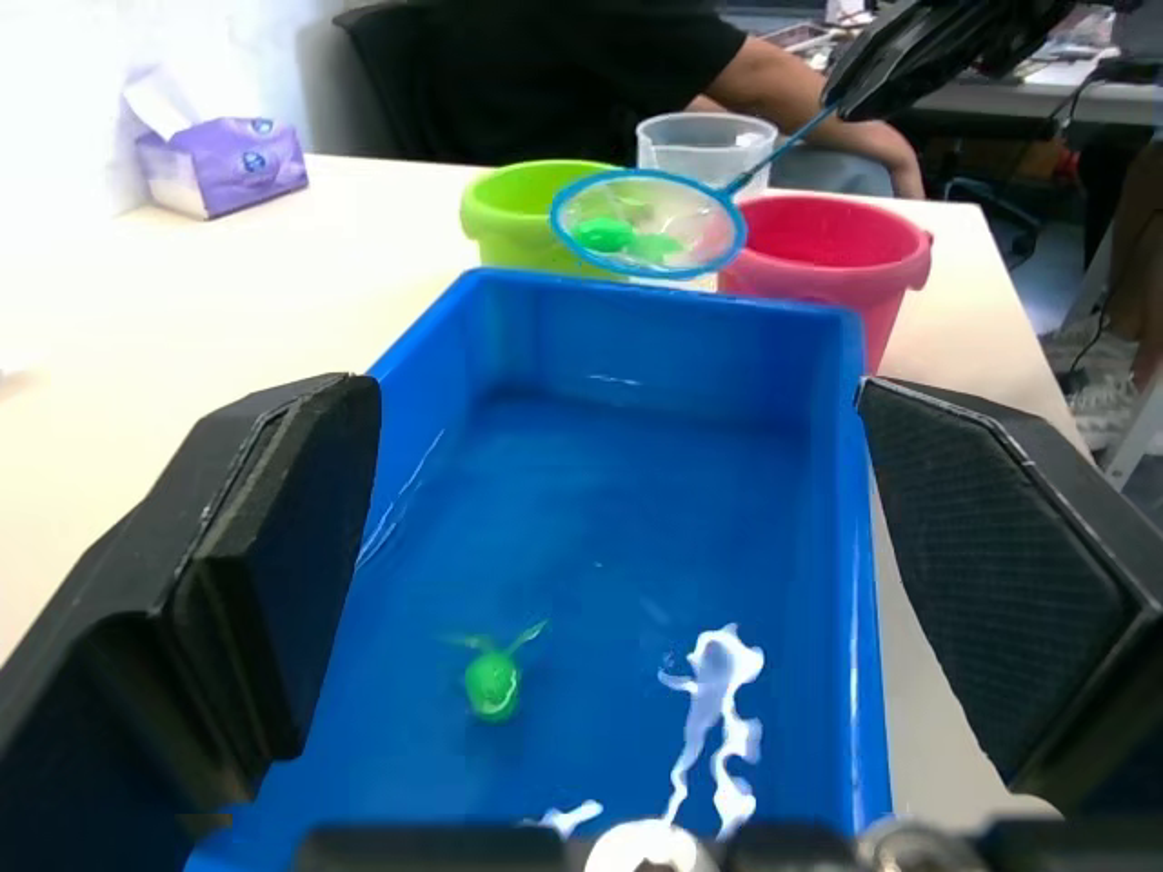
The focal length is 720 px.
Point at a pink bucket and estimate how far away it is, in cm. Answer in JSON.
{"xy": [818, 249], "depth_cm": 38.2}
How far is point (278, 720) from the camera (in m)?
0.067
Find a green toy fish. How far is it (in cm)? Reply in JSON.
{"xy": [491, 676], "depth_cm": 23.1}
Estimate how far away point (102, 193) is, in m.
0.701
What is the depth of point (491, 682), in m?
0.230
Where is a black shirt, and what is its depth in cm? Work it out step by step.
Position in the image: (664, 49)
Edge pixels: (422, 82), (709, 82)
Span in pixels = 709 - 422 = 287 px
Actual span: about 36.9 cm
Depth = focal length * actual span / span in pixels = 720 * 36.9 / 287 = 92.6 cm
